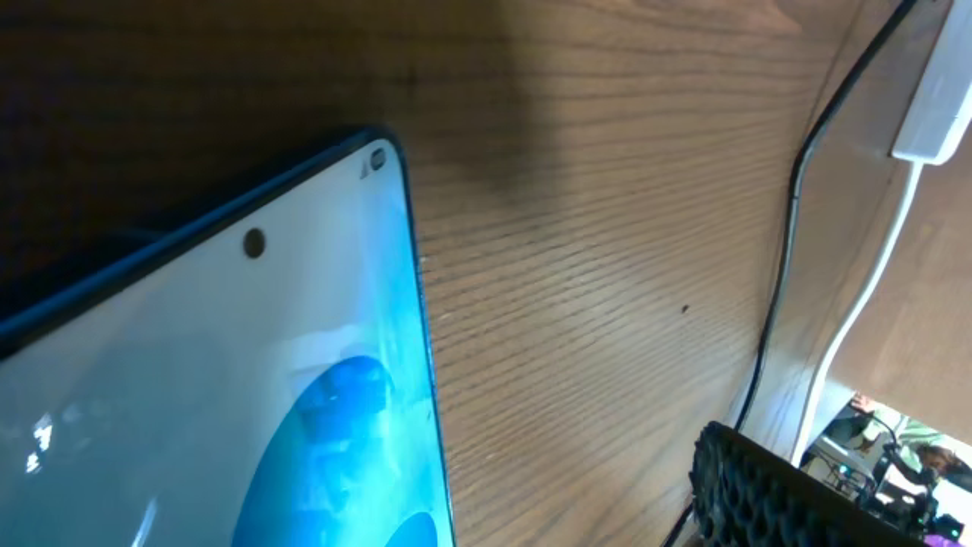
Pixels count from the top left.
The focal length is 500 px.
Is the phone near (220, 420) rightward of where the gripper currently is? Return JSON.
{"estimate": false}

